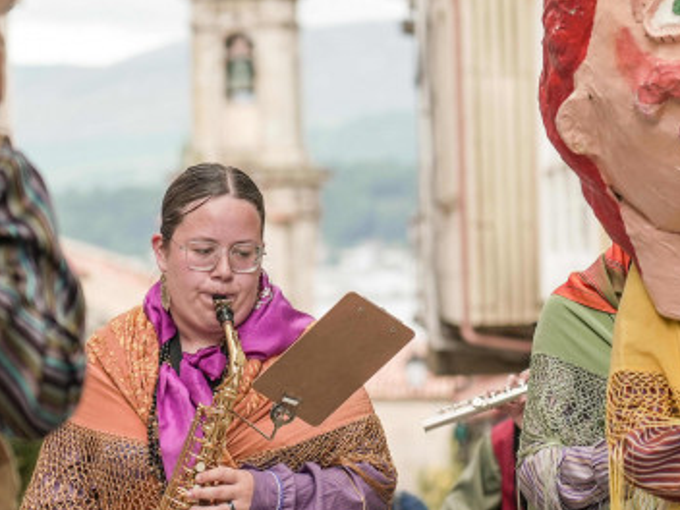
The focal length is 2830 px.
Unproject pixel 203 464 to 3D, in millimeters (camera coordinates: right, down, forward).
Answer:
(-305, 470, 6340)

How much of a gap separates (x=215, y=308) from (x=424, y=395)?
1755 inches

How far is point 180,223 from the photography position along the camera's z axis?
6603mm

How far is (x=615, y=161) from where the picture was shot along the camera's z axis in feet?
19.4

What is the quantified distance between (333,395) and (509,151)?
1853 centimetres

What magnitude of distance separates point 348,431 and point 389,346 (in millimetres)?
479

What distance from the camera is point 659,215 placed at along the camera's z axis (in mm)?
5875

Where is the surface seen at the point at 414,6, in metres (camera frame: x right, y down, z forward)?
(0.87, -2.89, 32.91)

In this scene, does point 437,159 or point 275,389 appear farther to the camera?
point 437,159

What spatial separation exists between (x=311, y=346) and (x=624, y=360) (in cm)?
72

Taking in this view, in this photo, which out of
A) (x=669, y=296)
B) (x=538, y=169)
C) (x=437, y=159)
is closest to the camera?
(x=669, y=296)

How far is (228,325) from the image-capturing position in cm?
650

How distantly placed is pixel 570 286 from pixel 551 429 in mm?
339

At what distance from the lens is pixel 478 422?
33.6ft

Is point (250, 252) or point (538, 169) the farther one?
point (538, 169)

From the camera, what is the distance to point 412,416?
5224cm

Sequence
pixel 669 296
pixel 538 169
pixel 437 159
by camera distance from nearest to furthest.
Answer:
pixel 669 296, pixel 538 169, pixel 437 159

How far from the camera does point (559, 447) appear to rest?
6.15m

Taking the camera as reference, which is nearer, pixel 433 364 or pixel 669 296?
pixel 669 296

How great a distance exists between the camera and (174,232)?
21.8 feet

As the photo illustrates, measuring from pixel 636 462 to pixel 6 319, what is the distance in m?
1.85

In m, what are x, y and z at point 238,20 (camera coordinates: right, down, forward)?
(-2.58, -5.96, 71.73)

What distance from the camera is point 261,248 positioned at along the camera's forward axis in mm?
6613
